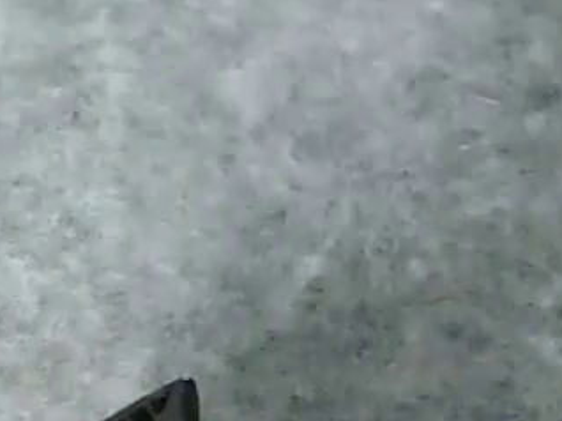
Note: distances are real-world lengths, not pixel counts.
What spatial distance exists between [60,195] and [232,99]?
0.036m

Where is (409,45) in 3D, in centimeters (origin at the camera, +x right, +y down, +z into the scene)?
(2.2, -2.8, 14.1)

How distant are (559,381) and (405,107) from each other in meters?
0.052

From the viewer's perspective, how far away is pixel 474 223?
13.7cm

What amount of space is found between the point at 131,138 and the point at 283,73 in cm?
2.9

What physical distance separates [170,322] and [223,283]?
1.2 cm

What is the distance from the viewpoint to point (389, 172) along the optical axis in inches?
5.49

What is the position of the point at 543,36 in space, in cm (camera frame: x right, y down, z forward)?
(4.3, -2.9, 14.0)

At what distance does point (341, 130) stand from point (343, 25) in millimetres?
18

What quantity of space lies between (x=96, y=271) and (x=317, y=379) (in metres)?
0.044

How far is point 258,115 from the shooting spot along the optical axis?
0.467 feet

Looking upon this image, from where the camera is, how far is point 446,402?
135 millimetres

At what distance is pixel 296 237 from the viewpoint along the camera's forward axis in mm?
140

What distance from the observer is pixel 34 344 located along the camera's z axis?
5.66 inches

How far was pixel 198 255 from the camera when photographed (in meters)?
0.142

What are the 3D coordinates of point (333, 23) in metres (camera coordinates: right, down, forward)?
(0.009, -0.032, 0.143)

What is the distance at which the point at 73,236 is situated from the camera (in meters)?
0.144

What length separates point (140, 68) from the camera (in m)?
0.146
